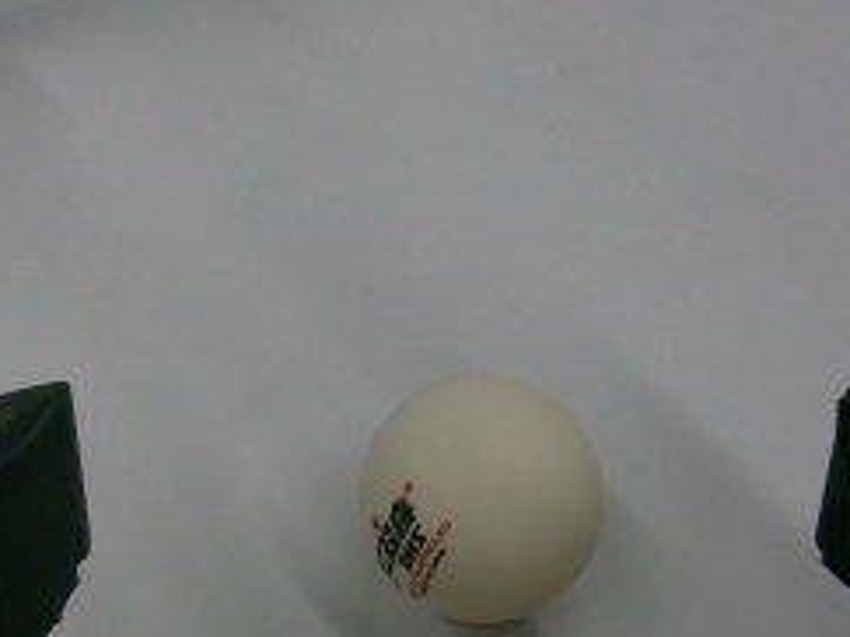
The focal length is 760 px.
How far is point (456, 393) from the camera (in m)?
0.119
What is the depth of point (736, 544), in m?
0.145
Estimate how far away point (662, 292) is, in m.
0.175
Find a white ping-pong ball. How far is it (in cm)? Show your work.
Position in the image: (480, 502)
Edge pixels: (452, 381), (516, 617)
Span in the image = √((516 − 452)² + (617 − 381)²) = 245 px
True span ≈ 3.8 cm
Distance from the camera = focal length × true span / span in the image = 760 × 3.8 / 245 = 11.8 cm
